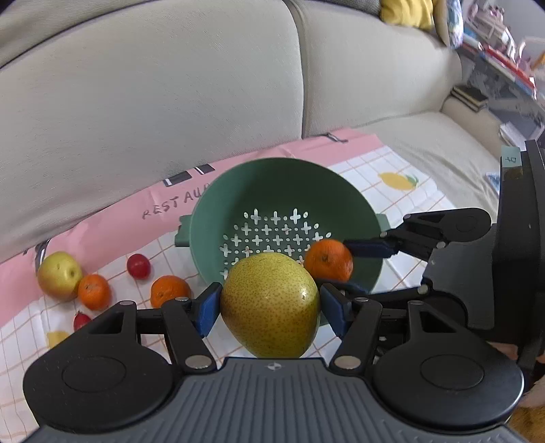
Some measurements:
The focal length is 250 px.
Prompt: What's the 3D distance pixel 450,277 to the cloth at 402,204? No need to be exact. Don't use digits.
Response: thirty centimetres

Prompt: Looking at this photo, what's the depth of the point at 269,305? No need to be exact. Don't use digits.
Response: eleven centimetres

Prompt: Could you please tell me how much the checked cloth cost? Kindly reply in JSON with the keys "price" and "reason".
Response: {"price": null, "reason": "The price of the cloth can't be told from a photo."}

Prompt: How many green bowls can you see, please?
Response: There is one green bowl.

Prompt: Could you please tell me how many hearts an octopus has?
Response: Three hearts.

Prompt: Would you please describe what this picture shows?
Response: A black gripper holds a large yellow fruit in front of a green colander, with smaller red, orange and yellow-green fruits lying on a checked cloth with a pink border.

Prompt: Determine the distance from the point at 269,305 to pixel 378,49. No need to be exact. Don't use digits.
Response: sixty-seven centimetres

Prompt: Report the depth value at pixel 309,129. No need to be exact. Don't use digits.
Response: fifty-two centimetres

